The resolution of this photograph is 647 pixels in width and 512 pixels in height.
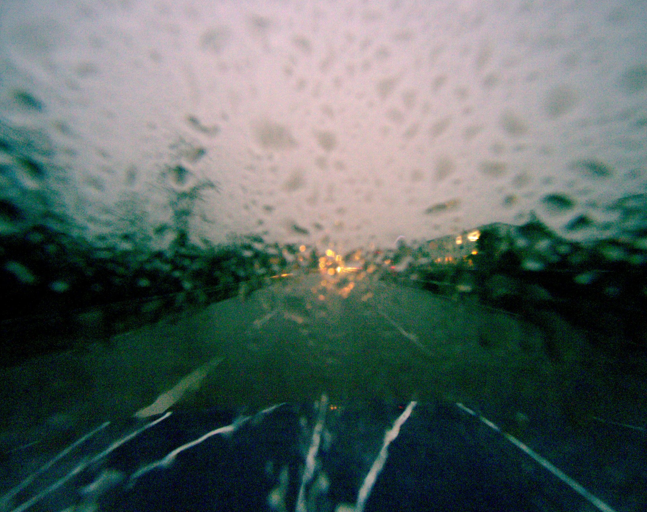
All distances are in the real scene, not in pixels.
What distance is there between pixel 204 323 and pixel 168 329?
1.02 meters

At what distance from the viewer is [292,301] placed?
43.7 ft

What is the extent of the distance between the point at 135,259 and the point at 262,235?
95.4ft

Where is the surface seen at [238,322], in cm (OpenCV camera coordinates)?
(-277, 217, 847)

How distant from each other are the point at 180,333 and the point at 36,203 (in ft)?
122

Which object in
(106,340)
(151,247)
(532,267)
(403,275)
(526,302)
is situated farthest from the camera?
(151,247)

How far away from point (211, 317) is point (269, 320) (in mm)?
2633

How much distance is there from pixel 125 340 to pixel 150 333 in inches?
25.1

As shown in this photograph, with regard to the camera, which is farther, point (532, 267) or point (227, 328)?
point (532, 267)

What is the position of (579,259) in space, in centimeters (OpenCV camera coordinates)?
(2215, 31, 2239)

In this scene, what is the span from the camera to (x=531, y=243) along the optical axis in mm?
61227

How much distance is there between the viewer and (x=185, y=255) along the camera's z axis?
26848 millimetres

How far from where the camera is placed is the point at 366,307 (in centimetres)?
1043

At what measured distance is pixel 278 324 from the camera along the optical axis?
7867mm

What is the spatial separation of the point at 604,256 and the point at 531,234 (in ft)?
167

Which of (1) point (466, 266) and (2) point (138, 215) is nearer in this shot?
(1) point (466, 266)

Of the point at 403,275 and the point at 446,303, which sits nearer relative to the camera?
the point at 446,303

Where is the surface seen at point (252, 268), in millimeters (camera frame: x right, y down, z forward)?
(-10447, 1878, 38920)

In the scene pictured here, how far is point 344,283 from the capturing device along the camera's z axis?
83.0 ft

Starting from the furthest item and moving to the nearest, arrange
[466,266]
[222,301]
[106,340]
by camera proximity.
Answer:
[466,266]
[222,301]
[106,340]

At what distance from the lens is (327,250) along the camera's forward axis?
393 centimetres

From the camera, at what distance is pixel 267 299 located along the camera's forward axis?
579 inches

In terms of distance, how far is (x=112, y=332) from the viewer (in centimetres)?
797
